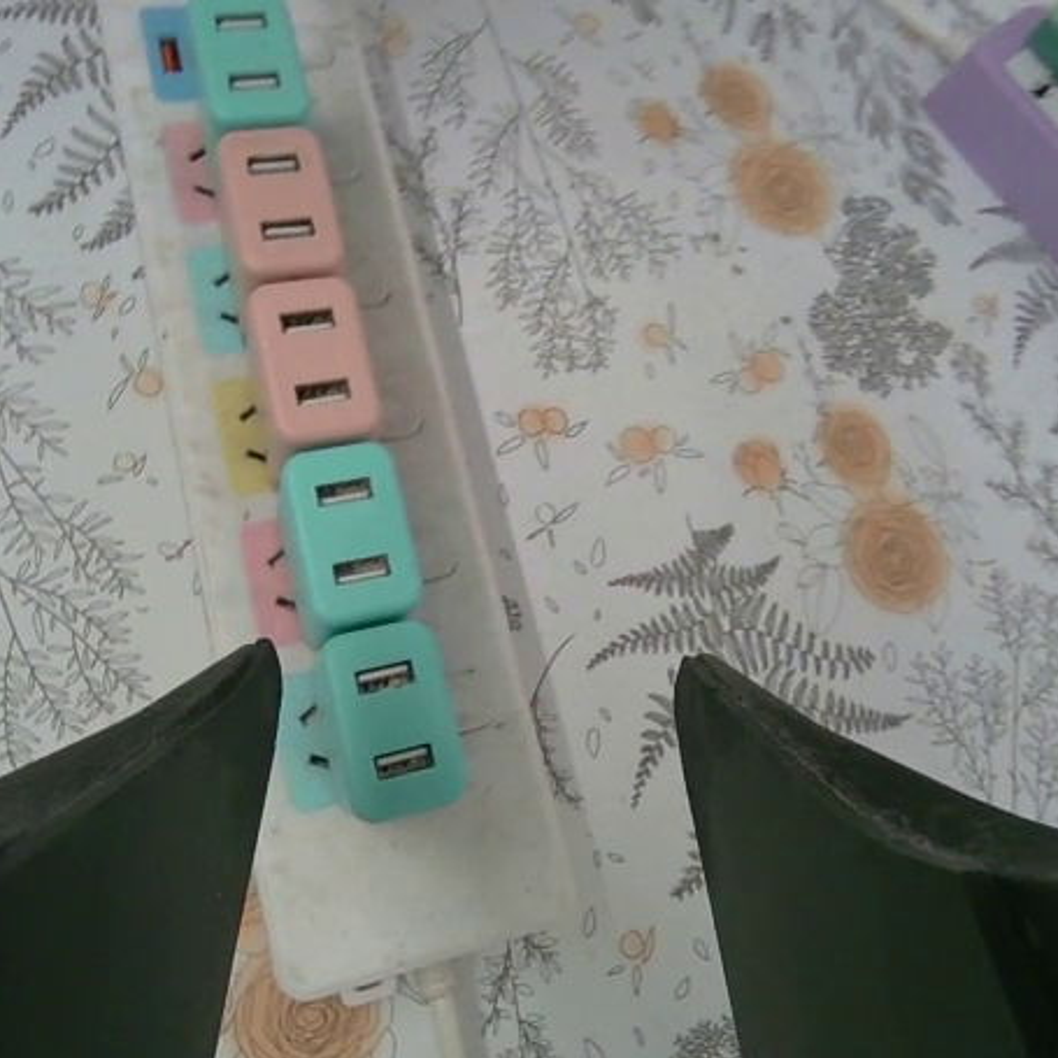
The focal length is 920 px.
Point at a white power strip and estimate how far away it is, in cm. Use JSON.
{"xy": [370, 905], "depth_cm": 22.5}
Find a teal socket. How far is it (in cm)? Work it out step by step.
Pixel: (345, 517)
Endpoints: (331, 449), (366, 627)
Size in the image = √((366 − 331)² + (627 − 449)²) = 181 px
True size ≈ 4.1 cm
Distance = focal length × true size ÷ size in the image = 920 × 4.1 ÷ 181 = 20.8 cm
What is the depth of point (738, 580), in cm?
30.3
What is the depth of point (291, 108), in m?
0.226
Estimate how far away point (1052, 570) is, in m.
0.330
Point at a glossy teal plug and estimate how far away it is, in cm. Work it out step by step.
Pixel: (370, 733)
Endpoints: (346, 633), (388, 819)
Size in the image = √((388 − 346)² + (819 − 633)²) = 191 px
True size ≈ 4.0 cm
Distance = focal length × true size ÷ size in the image = 920 × 4.0 ÷ 191 = 19.3 cm
